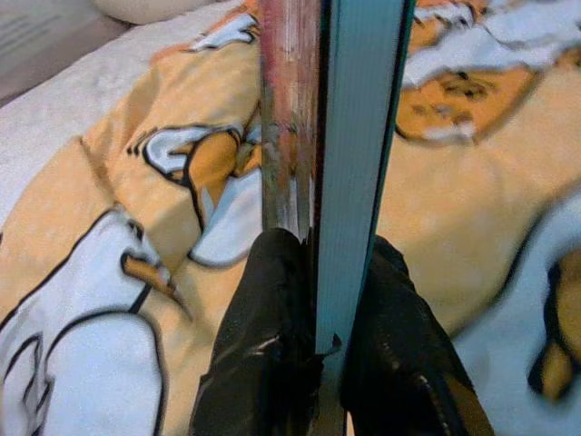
How far away does the spot at pixel (556, 416) sit from the point where this was shot? Give it in meters. Roughly is fine. It's roughly 0.16 m from the lens.
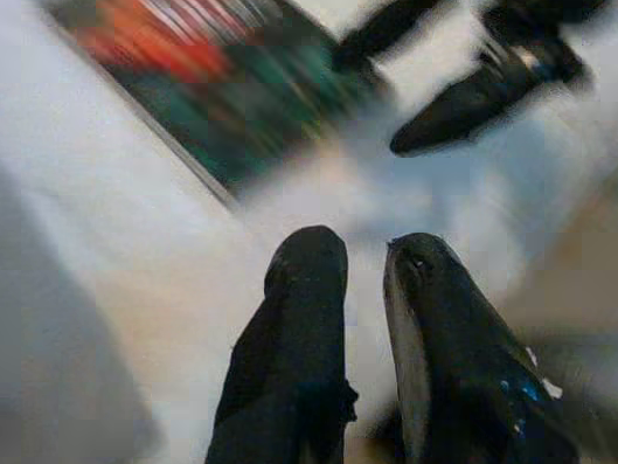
How far away does the book near (214, 73) sit from the point where this was shot? Give it in meters. Roughly is fine. It's roughly 0.33 m from the lens.
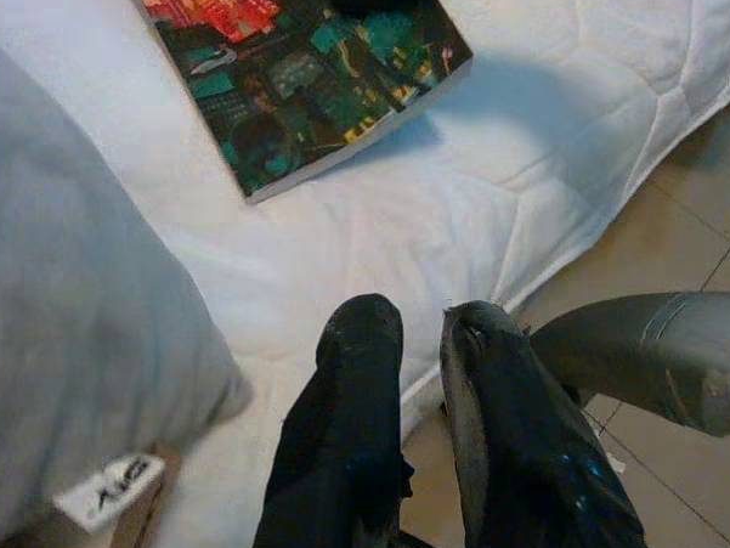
How far away does the book near (309, 73) sit from the point where this was shot? Give it in meters. Roughly is fine. It's roughly 0.33 m from the lens.
